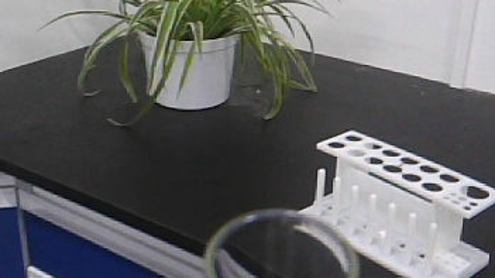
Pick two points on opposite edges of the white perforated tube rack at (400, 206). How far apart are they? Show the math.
Actual size ≈ 13.1 cm
Opposite edges: (376, 260), (422, 159)
Apparent size = √((422 − 376)² + (260 − 159)²) = 111 px
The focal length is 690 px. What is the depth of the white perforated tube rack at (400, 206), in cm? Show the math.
Depth = focal length × actual size ÷ apparent size = 690 × 13.1 ÷ 111 = 81.4 cm
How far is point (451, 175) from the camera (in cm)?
80.1
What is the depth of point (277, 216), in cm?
11.1
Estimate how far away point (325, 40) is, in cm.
148.1
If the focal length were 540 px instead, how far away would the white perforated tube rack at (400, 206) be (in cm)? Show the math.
Depth = focal length × actual size ÷ apparent size = 540 × 13.1 ÷ 111 = 63.7 cm
